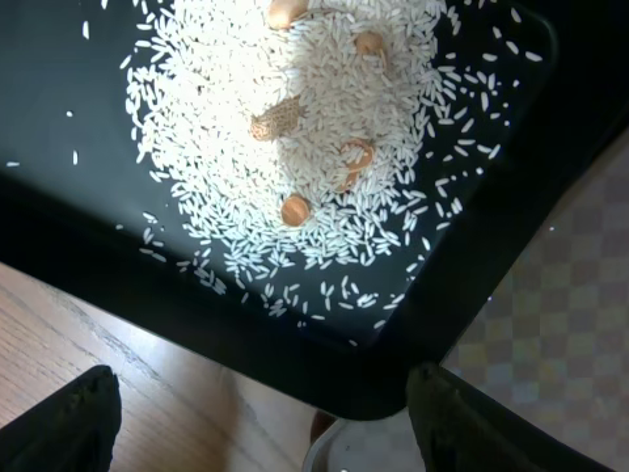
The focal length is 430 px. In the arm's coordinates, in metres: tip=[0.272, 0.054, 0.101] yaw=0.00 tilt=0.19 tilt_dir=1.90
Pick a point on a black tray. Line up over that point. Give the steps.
Black tray: at (42, 231)
Spot straight below the gripper: (273, 246)
Gap right in the image ≈ -0.107 m
Gap up in the image ≈ 0.007 m
Image right, in the arm's axes = (cos(yaw), sin(yaw)) = (cos(0.00), sin(0.00)) = (1.000, 0.000)
Image up, in the arm's axes = (-sin(yaw), cos(yaw)) = (0.000, 1.000)
Move = gap right × image right + gap up × image up = -0.107 × (1.000, 0.000) + 0.007 × (0.000, 1.000) = (-0.107, 0.007) m
Goal = tip + move = (0.272, 0.054) + (-0.107, 0.007) = (0.165, 0.061) m
Distance to move = √((-0.107)² + 0.007²) = 0.107 m
Lined up before the move (within 0.02 m)? 0.107 ≥ 0.02, so no
